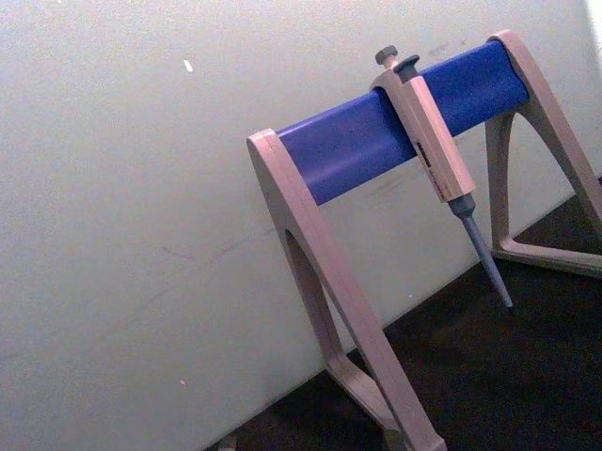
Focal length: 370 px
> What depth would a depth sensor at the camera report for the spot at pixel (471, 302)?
15.2 inches
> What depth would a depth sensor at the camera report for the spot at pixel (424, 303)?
16.8 inches
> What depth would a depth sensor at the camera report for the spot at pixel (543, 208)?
20.0 inches
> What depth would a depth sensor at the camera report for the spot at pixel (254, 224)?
15.5 inches
